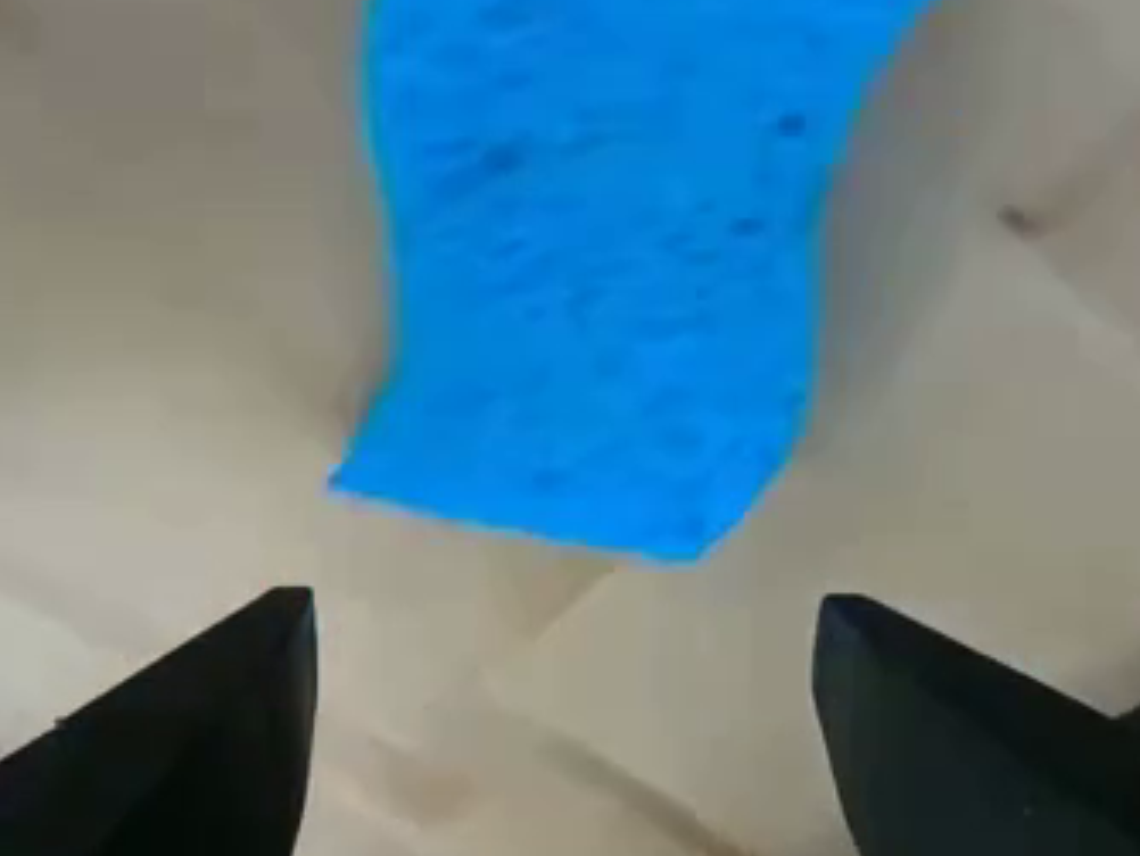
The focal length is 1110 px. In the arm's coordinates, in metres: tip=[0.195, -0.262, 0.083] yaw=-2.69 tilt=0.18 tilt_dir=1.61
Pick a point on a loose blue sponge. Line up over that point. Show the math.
Loose blue sponge: pixel (633, 196)
Going straight down, the gripper lands at: (586, 357)
Offset right in the picture ≈ 0.006 m
Offset up in the picture ≈ 0.025 m
Picture right, in the arm's axes = (cos(yaw), sin(yaw)) = (cos(-2.69), sin(-2.69)) = (-0.900, -0.436)
Picture up, in the arm's axes = (-sin(yaw), cos(yaw)) = (0.436, -0.900)
Move = offset right * picture right + offset up * picture up = 0.006 * (-0.900, -0.436) + 0.025 * (0.436, -0.900) = (0.005, -0.025) m
Goal = tip + move = (0.195, -0.262) + (0.005, -0.025) = (0.200, -0.287) m
Distance to move = sqrt(0.005^2 + (-0.025)^2) = 0.025 m
Lined up already (within 0.02 m)? 0.025 >= 0.02, so no
